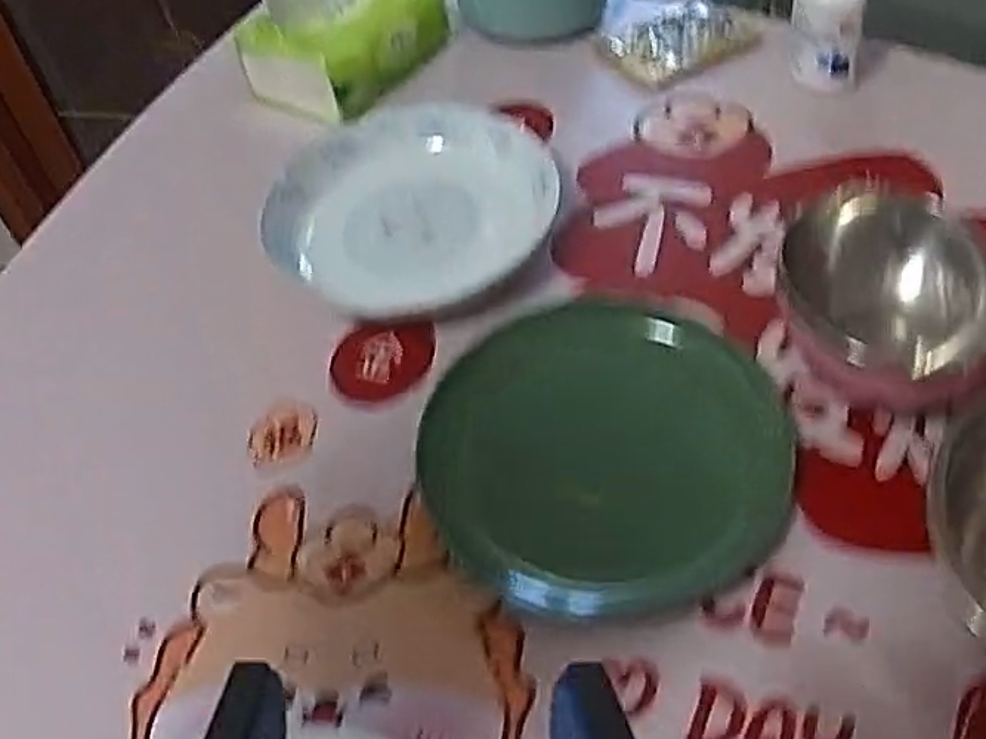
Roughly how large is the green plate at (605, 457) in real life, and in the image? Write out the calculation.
Real size ~ 17.4 cm
Opposite edges: (434, 520), (780, 400)
Apparent size = sqrt((780 - 434)**2 + (520 - 400)**2) = 366 px
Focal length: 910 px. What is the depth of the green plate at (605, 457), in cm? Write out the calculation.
Distance from the camera = focal length * real size / apparent size = 910 * 17.4 / 366 = 43.3 cm
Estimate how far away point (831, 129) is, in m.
0.527
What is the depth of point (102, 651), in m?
0.417
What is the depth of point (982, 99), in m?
0.523
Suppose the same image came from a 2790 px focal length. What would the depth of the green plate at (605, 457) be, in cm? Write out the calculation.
Distance from the camera = focal length * real size / apparent size = 2790 * 17.4 / 366 = 132.6 cm
